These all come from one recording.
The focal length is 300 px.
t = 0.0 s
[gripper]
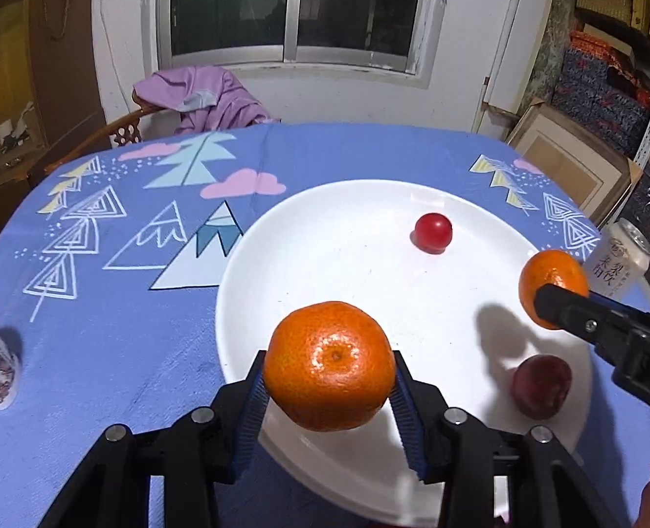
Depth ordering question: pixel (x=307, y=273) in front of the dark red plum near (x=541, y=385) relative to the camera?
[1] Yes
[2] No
[2] No
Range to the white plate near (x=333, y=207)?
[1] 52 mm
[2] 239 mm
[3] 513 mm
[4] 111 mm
[2] 239 mm
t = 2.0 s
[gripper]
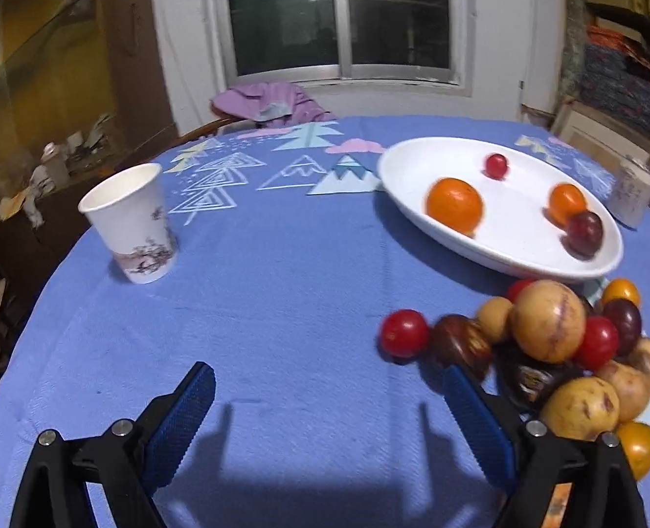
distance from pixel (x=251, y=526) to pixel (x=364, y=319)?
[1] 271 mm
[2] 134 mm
[2] 134 mm
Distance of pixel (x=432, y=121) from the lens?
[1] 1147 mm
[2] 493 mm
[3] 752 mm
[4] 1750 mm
[2] 493 mm
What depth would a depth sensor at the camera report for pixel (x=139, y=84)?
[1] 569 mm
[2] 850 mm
[2] 850 mm
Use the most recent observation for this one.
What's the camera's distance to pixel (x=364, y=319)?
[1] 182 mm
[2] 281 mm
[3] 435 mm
[1] 182 mm
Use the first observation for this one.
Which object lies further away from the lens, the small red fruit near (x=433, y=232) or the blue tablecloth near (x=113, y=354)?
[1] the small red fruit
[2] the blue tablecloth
[1] the small red fruit
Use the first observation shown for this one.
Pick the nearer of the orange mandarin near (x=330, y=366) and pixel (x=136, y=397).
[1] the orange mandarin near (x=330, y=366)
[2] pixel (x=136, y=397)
[1] the orange mandarin near (x=330, y=366)
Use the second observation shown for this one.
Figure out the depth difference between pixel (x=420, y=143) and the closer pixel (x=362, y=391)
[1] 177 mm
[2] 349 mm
[1] 177 mm
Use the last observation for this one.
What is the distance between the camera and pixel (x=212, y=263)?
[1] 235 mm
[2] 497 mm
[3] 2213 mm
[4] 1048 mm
[1] 235 mm
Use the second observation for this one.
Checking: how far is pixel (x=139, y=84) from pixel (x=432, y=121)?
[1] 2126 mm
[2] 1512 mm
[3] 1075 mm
[3] 1075 mm
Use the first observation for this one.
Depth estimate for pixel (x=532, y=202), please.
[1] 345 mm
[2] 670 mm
[1] 345 mm
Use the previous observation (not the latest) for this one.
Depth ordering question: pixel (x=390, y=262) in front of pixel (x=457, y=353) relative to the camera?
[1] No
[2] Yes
[1] No
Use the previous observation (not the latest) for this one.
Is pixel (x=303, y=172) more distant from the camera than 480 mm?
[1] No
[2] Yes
[1] No
